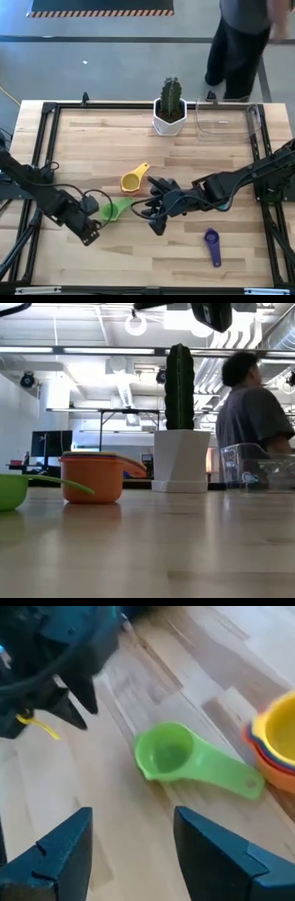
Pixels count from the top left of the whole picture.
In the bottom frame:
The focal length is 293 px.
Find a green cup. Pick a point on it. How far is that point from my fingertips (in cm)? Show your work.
Where the fingertips would meet: pixel (138, 819), depth ≈ 10.9 cm
Green cup: pixel (193, 763), depth ≈ 30.2 cm
Ahead = object depth − fingertip depth = 30.2 − 10.9 = 19.3 cm
Right of the fingertips ≈ 7.6 cm
Down from the fingertips ≈ -2.4 cm
Straight-line distance = √(ahead² + right² + down²) = √(19.3² + 7.6² + (-2.4)²) = 20.9 cm
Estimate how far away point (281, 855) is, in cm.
25.9
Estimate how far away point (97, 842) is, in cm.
34.2
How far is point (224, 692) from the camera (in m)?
0.349
